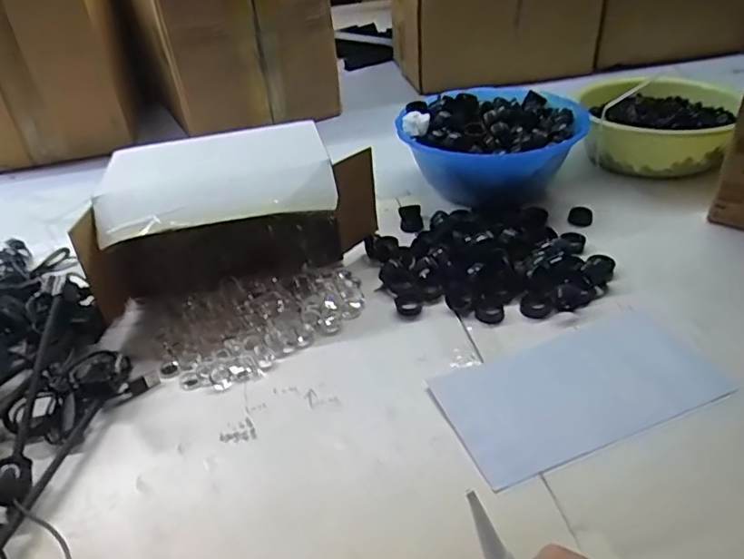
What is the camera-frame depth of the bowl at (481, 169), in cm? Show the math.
Opposite edges: (397, 134), (591, 123)
Physical size parallel to the image plane: about 26.3 cm
Size in the image = sqrt((591 - 397)^2 + (134 - 123)^2) = 194 px
Focal length: about 570 px
Distance = focal length * physical size / size in the image = 570 * 26.3 / 194 = 77.3 cm
